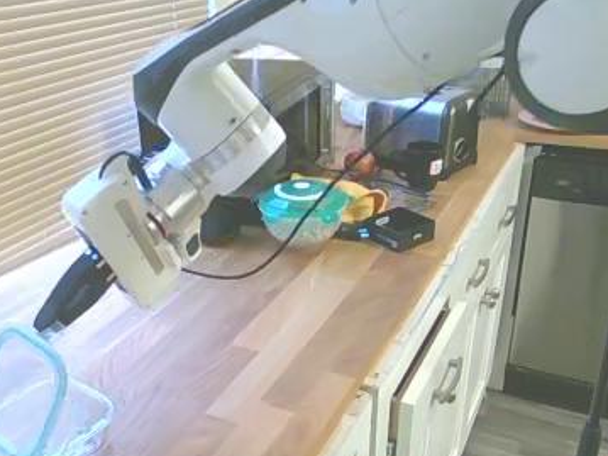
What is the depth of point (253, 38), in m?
0.584
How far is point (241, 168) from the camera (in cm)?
69.3
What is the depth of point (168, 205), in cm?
74.4
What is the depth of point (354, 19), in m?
0.513
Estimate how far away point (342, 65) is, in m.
0.539
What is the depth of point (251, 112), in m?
0.690
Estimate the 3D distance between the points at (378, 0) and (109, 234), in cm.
36.4
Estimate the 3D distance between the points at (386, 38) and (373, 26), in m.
0.014
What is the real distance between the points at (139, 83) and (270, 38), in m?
0.163
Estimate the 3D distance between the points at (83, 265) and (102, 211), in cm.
7.5
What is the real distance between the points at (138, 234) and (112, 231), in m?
0.043
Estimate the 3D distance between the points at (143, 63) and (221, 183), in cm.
14.6
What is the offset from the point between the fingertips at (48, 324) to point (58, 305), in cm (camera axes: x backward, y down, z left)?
0.6, -2.1, -1.3
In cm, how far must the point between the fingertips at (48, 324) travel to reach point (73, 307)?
3.2
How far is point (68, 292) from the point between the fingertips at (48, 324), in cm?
4.2
